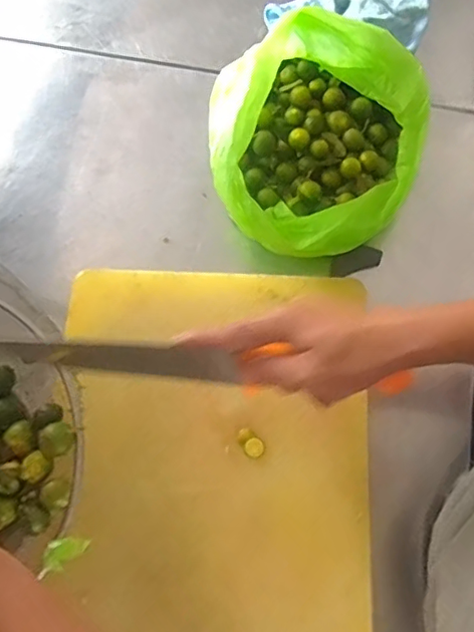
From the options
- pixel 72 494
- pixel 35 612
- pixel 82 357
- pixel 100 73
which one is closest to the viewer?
pixel 35 612

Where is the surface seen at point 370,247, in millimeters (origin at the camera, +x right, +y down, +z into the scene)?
(144, -75, 601)

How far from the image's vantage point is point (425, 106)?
0.565 meters

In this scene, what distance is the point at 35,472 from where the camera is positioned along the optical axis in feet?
1.643

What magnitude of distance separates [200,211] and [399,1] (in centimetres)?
38.4

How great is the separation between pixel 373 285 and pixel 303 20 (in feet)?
0.942

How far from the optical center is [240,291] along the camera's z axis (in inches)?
22.70

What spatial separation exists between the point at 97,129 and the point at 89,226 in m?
0.122

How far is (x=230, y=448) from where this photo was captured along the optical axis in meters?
0.557

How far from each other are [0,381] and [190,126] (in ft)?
1.103

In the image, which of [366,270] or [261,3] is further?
[261,3]

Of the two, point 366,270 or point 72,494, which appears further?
point 366,270

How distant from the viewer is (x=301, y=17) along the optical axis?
53.5 cm

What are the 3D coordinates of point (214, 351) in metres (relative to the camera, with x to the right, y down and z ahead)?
(-0.016, 0.024, 0.428)

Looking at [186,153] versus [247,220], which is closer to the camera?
[247,220]

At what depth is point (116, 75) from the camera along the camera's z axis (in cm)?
67.7

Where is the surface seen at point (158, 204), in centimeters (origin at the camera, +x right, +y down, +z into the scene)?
(-8.8, -12.7, 63.8)

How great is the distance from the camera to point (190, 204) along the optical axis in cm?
63.5

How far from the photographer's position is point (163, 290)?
23.09 inches

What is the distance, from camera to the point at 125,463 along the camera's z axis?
1.834ft

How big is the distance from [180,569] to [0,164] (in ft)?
1.540

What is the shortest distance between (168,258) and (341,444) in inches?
10.32

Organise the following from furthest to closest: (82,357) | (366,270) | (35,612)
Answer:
(366,270) > (82,357) > (35,612)
